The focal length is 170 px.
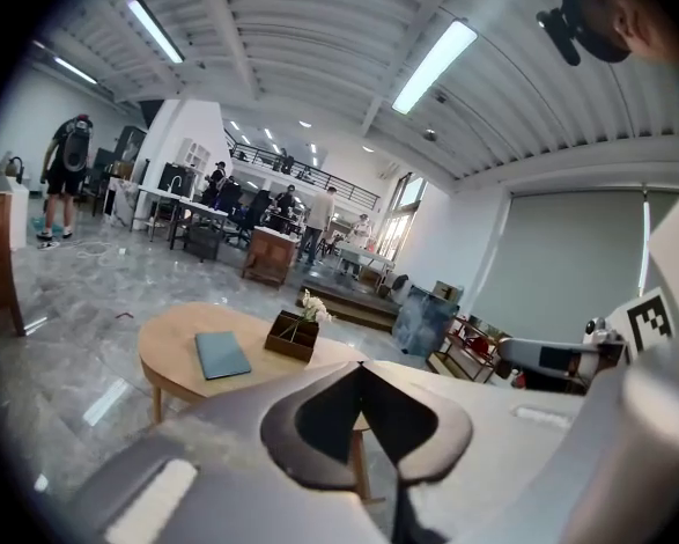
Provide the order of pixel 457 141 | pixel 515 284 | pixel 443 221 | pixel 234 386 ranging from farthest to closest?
pixel 443 221 > pixel 457 141 > pixel 515 284 > pixel 234 386

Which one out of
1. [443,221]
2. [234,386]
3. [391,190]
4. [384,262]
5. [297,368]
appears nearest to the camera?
[234,386]

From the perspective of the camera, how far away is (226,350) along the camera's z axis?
0.536 meters

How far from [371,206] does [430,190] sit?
176.4cm

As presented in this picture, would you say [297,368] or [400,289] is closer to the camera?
[297,368]

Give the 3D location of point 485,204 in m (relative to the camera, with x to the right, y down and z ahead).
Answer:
(2.034, -0.974, 1.897)

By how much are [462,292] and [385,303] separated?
4.303 feet

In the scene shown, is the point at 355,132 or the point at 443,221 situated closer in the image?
the point at 355,132

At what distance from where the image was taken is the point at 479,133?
138.5cm

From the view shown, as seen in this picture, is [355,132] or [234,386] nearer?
[234,386]

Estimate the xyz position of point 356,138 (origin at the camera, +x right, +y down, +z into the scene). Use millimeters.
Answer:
(231, -2058, 2294)

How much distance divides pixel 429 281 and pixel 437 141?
85.12 inches

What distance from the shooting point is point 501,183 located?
65.27 inches

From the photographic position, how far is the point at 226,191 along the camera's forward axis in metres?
2.864

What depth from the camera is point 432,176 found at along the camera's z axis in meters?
2.503

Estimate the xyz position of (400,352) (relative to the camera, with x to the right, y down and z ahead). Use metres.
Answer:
(0.727, 0.976, 1.912)

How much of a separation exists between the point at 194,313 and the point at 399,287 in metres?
3.051

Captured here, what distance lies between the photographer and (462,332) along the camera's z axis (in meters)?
1.857

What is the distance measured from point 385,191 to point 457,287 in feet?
12.069

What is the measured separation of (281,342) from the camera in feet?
2.111

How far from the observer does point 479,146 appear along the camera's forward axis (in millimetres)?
1567

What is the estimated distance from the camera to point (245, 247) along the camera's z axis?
3.012 m

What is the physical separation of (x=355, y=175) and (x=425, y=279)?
355.7cm
